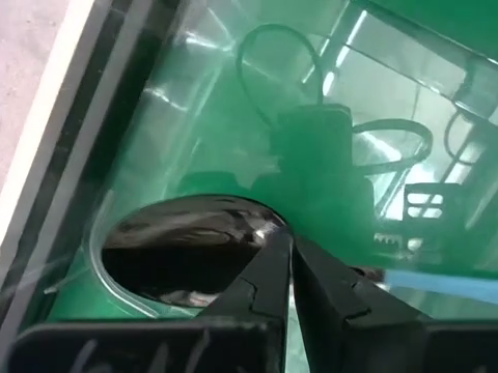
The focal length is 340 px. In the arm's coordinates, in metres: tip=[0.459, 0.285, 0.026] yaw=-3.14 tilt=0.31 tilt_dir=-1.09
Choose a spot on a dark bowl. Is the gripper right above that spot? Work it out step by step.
Dark bowl: at (184, 244)
Spot straight below the gripper: (292, 240)
Offset right in the image ≈ -0.037 m
Offset up in the image ≈ 0.000 m
Image right, in the arm's axes = (cos(yaw), sin(yaw)) = (cos(-3.14), sin(-3.14)) = (-1.000, -0.002)
Image up, in the arm's axes = (-sin(yaw), cos(yaw)) = (0.002, -1.000)
Move = offset right × image right + offset up × image up = -0.037 × (-1.000, -0.002) + 0.000 × (0.002, -1.000) = (0.037, 0.000) m
New position = tip + move = (0.459, 0.285) + (0.037, 0.000) = (0.496, 0.285) m
Length of the move = √(0.037² + 0.000²) = 0.037 m
Lined up (within 0.02 m)? 0.037 ≥ 0.02, so no
